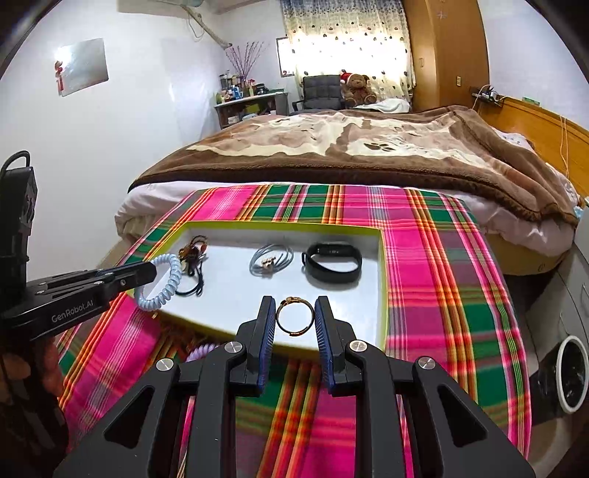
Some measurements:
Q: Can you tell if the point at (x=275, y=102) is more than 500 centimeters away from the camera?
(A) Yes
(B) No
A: (B) No
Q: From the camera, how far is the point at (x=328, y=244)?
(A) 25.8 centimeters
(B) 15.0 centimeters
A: (A) 25.8 centimeters
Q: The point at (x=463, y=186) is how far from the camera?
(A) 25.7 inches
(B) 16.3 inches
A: (B) 16.3 inches
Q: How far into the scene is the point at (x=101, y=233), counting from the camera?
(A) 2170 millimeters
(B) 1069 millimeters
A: (B) 1069 millimeters
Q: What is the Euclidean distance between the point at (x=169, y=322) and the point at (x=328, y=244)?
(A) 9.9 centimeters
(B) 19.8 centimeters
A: (B) 19.8 centimeters
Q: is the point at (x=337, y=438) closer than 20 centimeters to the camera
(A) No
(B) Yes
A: (B) Yes
